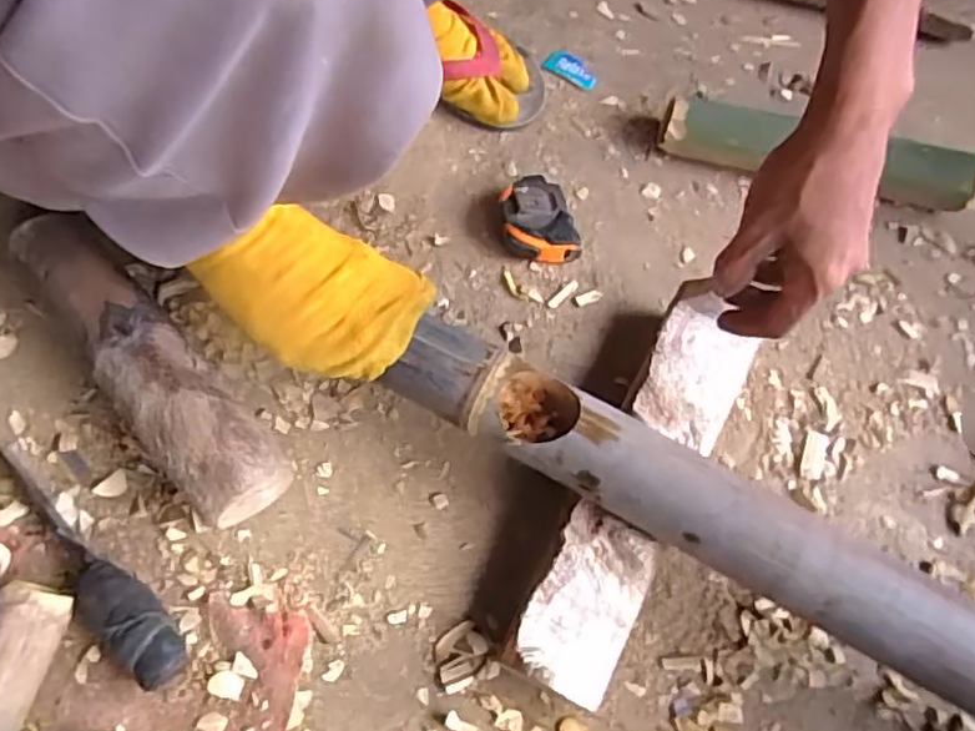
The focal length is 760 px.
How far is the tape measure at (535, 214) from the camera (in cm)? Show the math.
Edges: (539, 175), (540, 263)
Physical span ≈ 7.2 cm
Span in the image = √((540 − 539)² + (263 − 175)²) = 88 px
Depth = focal length × physical span / span in the image = 760 × 7.2 / 88 = 62.2 cm
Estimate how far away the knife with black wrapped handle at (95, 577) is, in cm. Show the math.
Edges: (0, 458), (187, 651)
Physical span ≈ 17.9 cm
Span in the image = √((187 − 0)² + (651 − 458)²) = 269 px
Depth = focal length × physical span / span in the image = 760 × 17.9 / 269 = 50.6 cm
